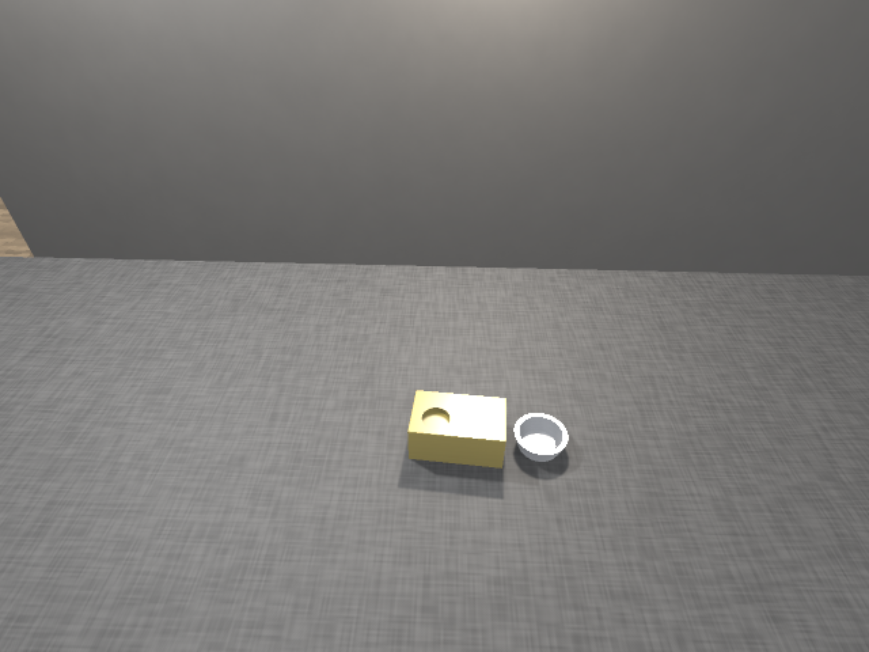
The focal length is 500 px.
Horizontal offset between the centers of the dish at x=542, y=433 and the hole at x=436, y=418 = 4.1 in
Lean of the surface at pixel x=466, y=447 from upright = 0 degrees
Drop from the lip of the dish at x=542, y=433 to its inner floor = 0.6 in
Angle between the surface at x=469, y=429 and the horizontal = 1 degree
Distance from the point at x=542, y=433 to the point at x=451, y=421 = 4.1 in
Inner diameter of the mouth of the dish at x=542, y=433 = 1.7 in
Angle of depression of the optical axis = 38 degrees
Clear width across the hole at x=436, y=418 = 1.1 in
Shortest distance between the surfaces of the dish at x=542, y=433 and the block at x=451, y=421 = 0.4 in
